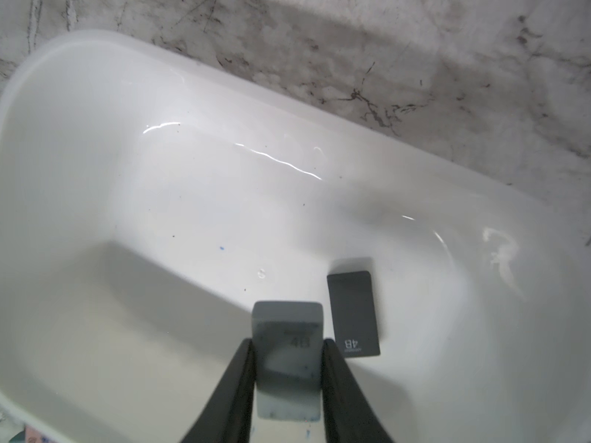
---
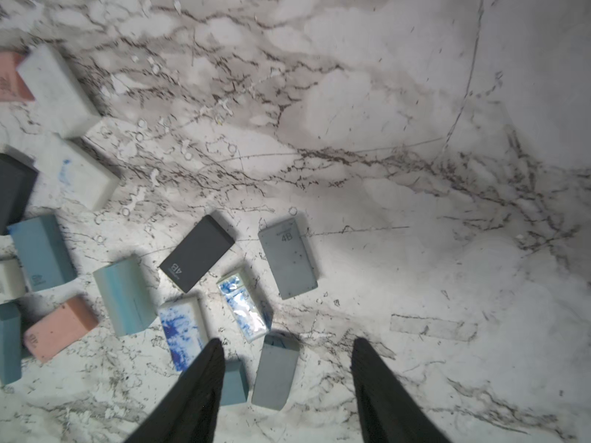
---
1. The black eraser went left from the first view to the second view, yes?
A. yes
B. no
A
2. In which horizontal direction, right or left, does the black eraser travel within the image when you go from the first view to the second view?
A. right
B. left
B
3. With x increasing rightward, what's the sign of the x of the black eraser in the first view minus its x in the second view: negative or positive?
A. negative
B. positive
B
